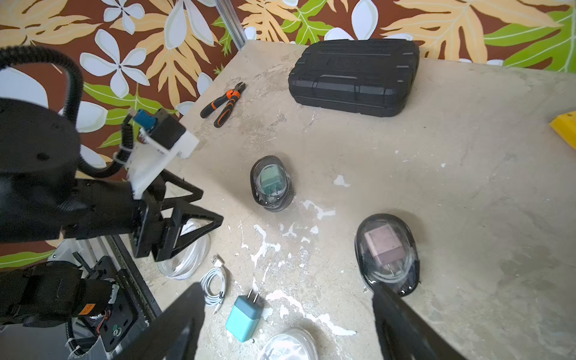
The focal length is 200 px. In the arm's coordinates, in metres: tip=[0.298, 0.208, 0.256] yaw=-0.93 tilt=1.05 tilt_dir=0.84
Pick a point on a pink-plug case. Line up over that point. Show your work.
Pink-plug case: at (386, 252)
Going straight down, the gripper lands at: (343, 306)
Error right in the image ≈ 0.070 m
Error up in the image ≈ 0.060 m
Image right, in the arm's axes = (cos(yaw), sin(yaw)) = (cos(-0.93), sin(-0.93)) = (0.598, -0.802)
Image up, in the arm's axes = (-sin(yaw), cos(yaw)) = (0.802, 0.598)
Move = error right · image right + error up · image up = 0.070 · (0.598, -0.802) + 0.060 · (0.802, 0.598) = (0.090, -0.020) m
New position = tip + move = (0.298, 0.208) + (0.090, -0.020) = (0.388, 0.188) m
Distance to move = √(0.090² + (-0.020)²) = 0.092 m
Lined up to begin with (within 0.02 m)? 0.092 ≥ 0.02, so no
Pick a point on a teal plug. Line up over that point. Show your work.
Teal plug: at (244, 318)
Going straight down, the gripper lands at: (343, 306)
Error right in the image ≈ -0.145 m
Error up in the image ≈ -0.014 m
Image right, in the arm's axes = (cos(yaw), sin(yaw)) = (cos(-0.93), sin(-0.93)) = (0.598, -0.802)
Image up, in the arm's axes = (-sin(yaw), cos(yaw)) = (0.802, 0.598)
Move = error right · image right + error up · image up = -0.145 · (0.598, -0.802) + (-0.014) · (0.802, 0.598) = (-0.098, 0.108) m
New position = tip + move = (0.298, 0.208) + (-0.098, 0.108) = (0.200, 0.316) m
Distance to move = √((-0.098)² + 0.108²) = 0.146 m
Lined up to begin with (within 0.02 m)? 0.146 ≥ 0.02, so no
